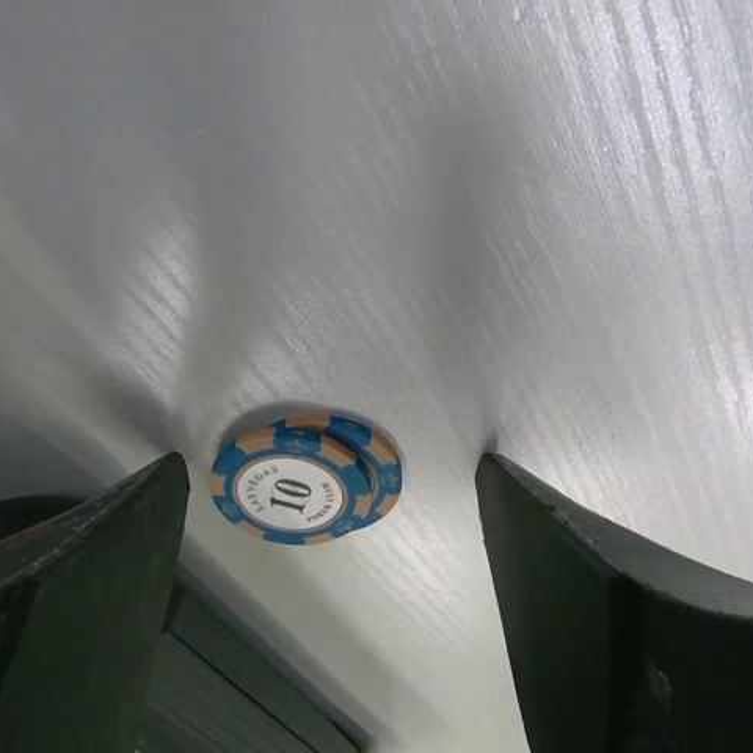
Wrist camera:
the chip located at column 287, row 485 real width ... 3.9 centimetres
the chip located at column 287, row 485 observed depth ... 14.6 centimetres
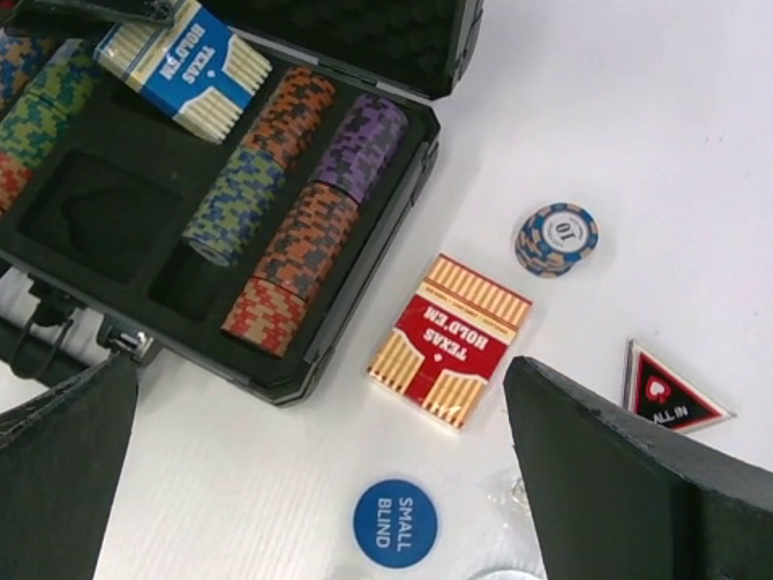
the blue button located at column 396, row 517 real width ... 4.7 centimetres
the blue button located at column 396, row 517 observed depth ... 36.6 centimetres
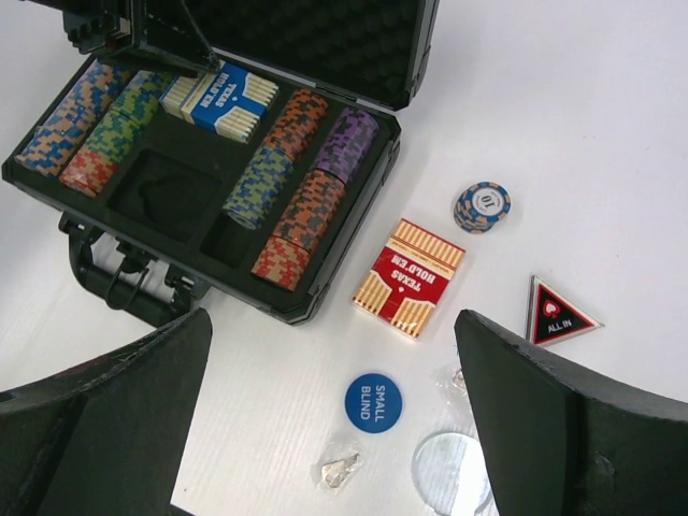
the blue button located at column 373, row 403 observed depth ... 35.5 centimetres
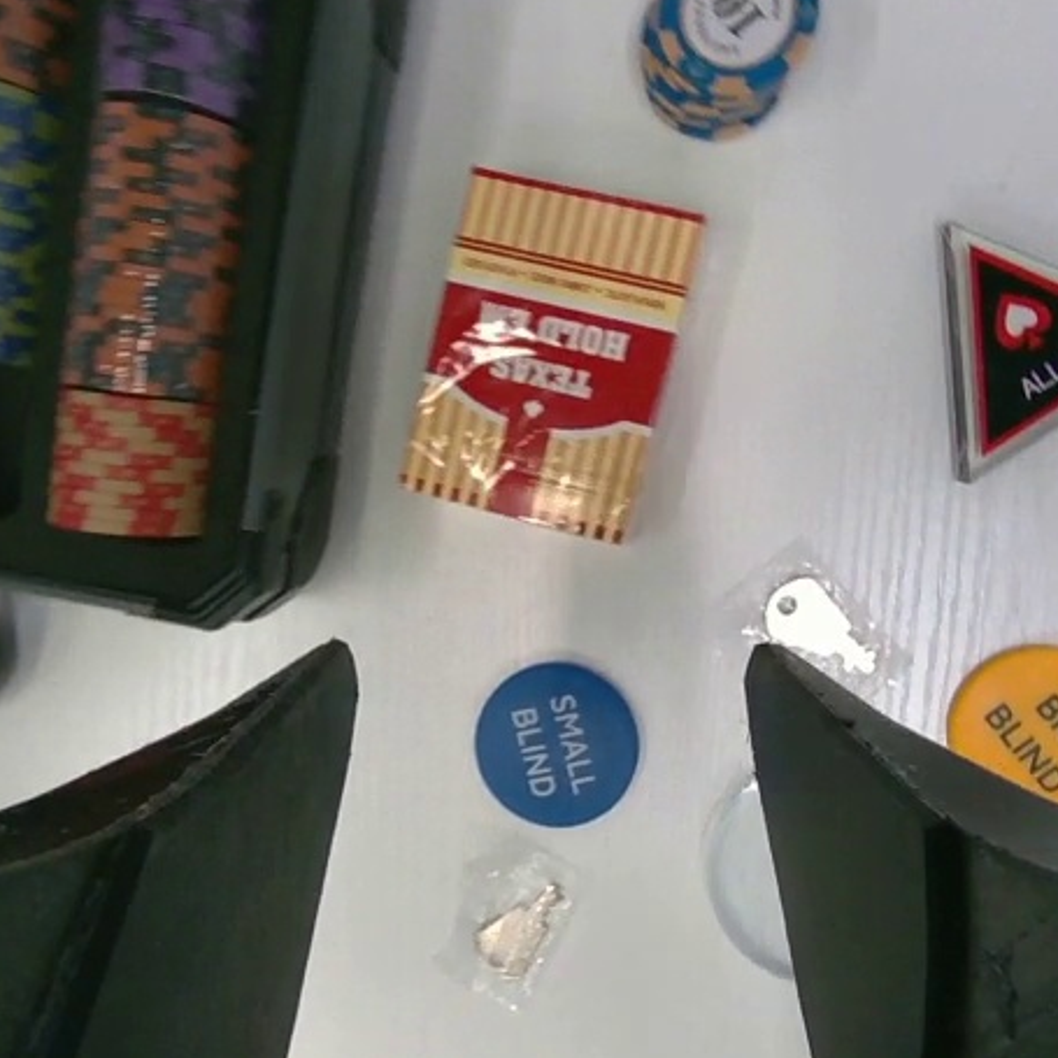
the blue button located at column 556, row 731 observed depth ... 26.9 centimetres
